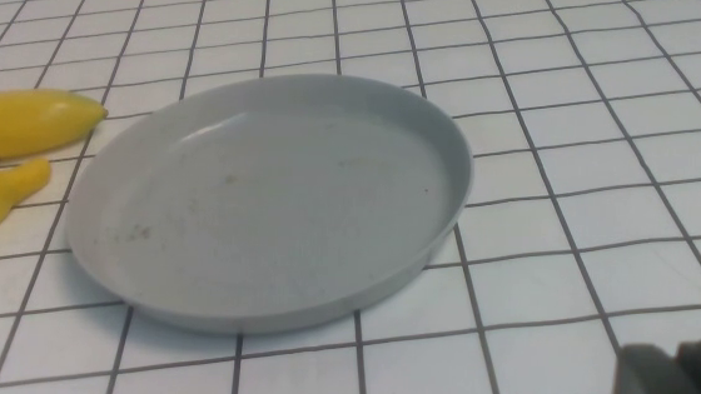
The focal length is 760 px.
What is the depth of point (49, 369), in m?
0.302
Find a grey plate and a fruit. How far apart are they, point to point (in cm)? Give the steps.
Grey plate: at (264, 205), depth ≈ 36.6 cm
Fruit: at (30, 121), depth ≈ 40.5 cm
Difference in the image plane ≈ 13.7 cm
Depth difference = 40.5 - 36.6 = 3.9 cm
Total distance = √(difference in the image plane² + depth difference²) = √(13.7² + 3.9²) = 14.2 cm
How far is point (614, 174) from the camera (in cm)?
37.1
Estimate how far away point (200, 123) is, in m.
0.413
